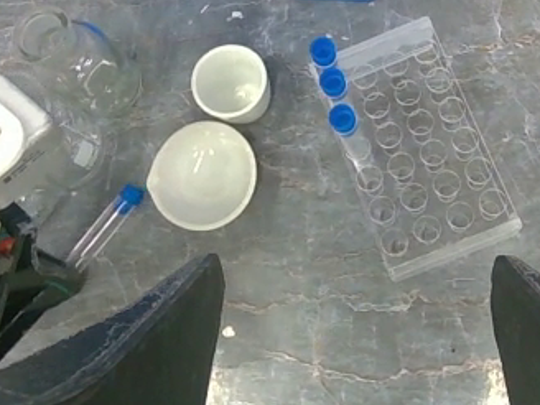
**From this photo, how wide is the small white dish seen at column 204, row 170, in mm? Number only.**
64

**What distance is the small white dish seen at column 204, row 170 from the camera at, in mm? Number only.**
386

